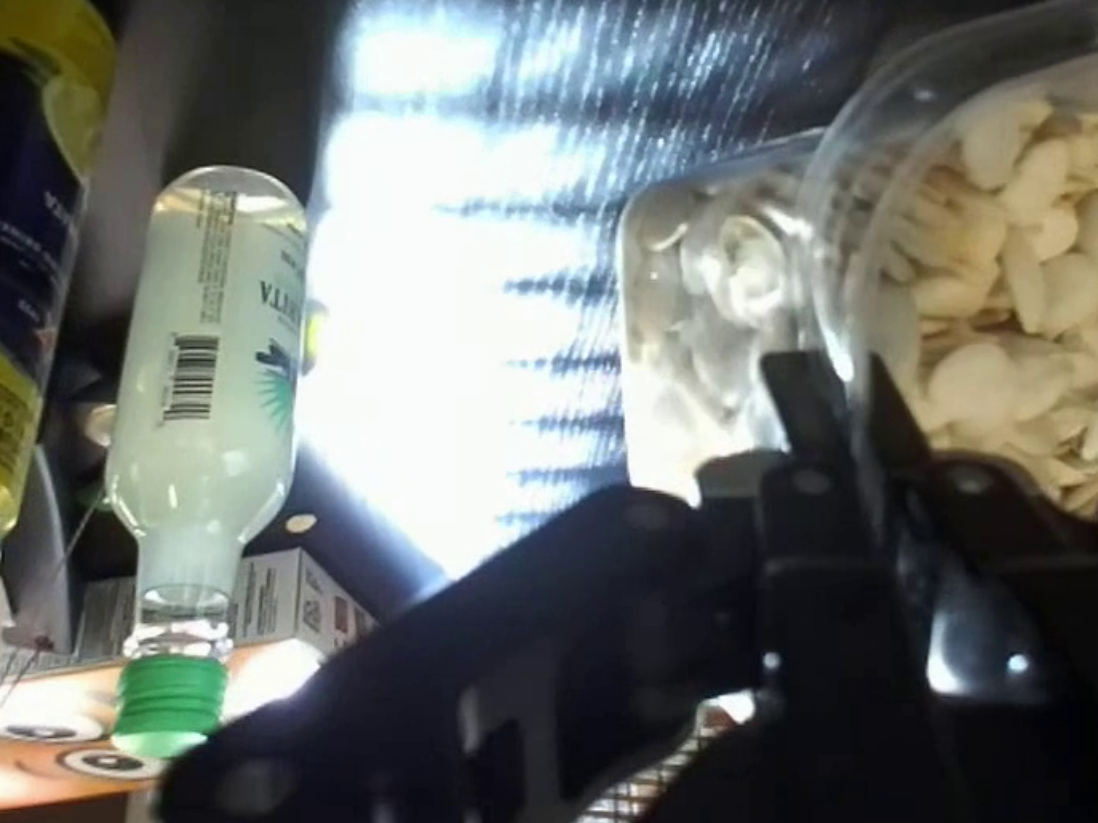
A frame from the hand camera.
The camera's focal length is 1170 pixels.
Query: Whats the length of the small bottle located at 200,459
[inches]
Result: Somewhere around 6.7 inches.
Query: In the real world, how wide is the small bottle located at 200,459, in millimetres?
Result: About 48 millimetres, judging by the image.
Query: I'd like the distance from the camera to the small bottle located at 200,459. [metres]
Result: That's 0.313 metres.
